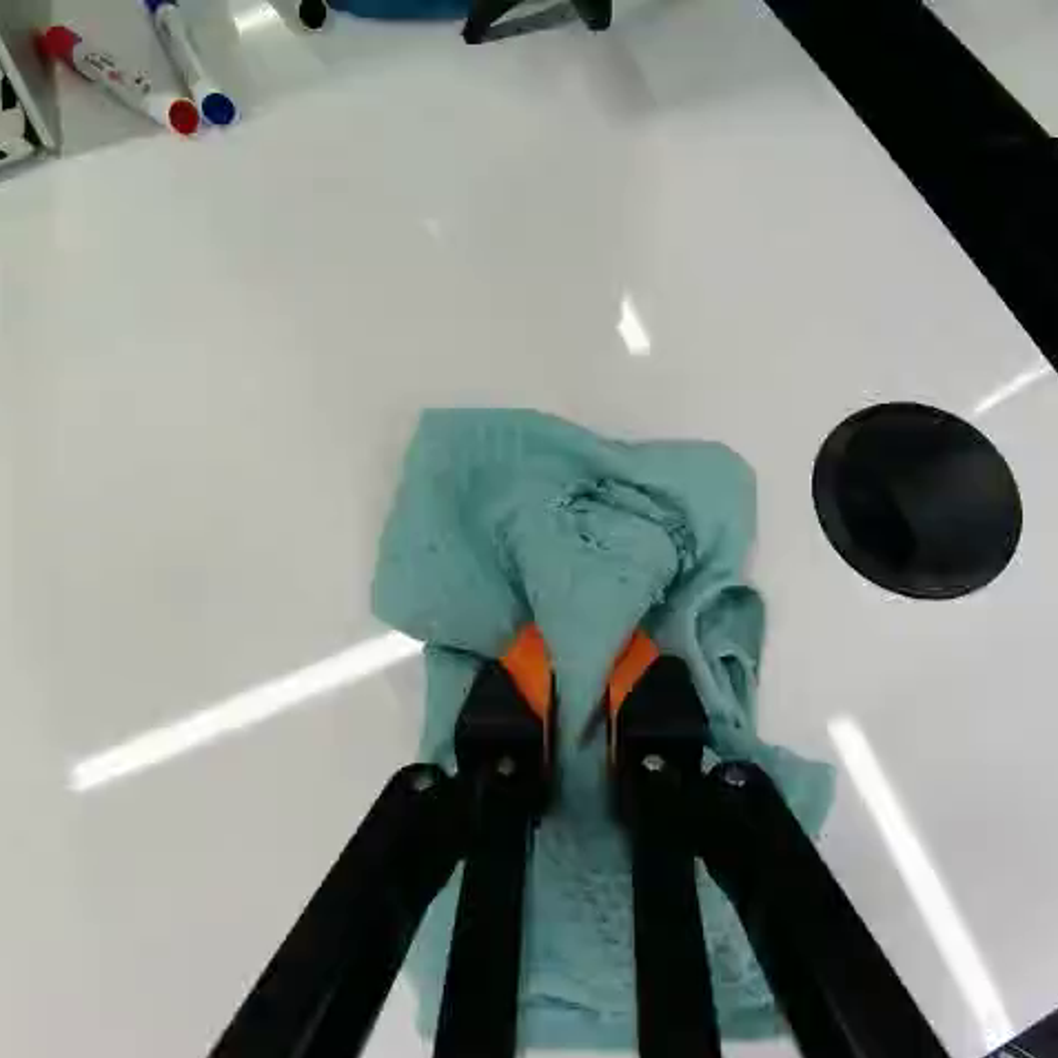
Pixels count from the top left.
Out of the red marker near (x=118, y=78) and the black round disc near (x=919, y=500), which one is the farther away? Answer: red marker
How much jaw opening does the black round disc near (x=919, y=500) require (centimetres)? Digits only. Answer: 9.1
